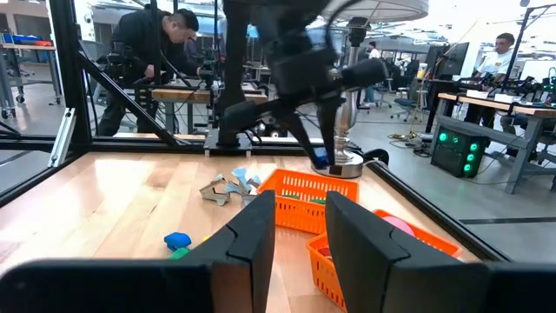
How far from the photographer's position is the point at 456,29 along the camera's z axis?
3.837m

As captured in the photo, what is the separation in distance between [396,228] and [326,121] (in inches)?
10.39

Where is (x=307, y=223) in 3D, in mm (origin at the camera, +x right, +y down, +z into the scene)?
(46, 102, 426)

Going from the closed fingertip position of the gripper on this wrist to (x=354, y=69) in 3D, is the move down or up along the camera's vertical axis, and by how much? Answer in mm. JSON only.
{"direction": "up", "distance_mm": 116}

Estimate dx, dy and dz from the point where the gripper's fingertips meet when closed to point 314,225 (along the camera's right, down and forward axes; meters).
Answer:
(0.044, 0.087, 0.315)

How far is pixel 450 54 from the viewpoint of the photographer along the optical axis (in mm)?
3708

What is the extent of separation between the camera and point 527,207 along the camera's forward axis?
2442 millimetres

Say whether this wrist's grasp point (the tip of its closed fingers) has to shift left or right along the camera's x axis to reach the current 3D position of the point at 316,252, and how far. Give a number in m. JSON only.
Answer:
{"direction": "right", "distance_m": 0.032}

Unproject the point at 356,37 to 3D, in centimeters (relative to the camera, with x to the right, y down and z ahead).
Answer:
(17.4, -25.8, 61.7)

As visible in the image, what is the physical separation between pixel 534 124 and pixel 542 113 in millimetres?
877

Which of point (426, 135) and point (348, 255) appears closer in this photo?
point (348, 255)

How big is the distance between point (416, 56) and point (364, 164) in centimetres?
439.5

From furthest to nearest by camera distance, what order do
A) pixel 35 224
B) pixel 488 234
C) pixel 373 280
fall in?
pixel 488 234
pixel 35 224
pixel 373 280

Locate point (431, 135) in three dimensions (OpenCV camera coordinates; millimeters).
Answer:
(2037, -270, 3720)

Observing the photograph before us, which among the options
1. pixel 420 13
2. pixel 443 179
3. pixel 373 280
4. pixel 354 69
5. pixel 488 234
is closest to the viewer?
pixel 373 280

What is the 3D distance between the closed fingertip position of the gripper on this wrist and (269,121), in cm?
22.9

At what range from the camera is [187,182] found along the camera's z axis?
0.570 m

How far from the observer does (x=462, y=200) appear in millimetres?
2500

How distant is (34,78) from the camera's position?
4276mm

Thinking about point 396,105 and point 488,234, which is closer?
point 488,234

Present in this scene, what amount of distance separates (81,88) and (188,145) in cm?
27.4

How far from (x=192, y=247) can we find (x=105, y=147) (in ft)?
1.556

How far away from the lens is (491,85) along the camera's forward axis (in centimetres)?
315.4

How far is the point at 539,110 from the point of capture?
81.05 inches

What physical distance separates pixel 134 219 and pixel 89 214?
72mm

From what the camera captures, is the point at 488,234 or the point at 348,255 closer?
the point at 348,255

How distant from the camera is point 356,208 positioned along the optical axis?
0.087m
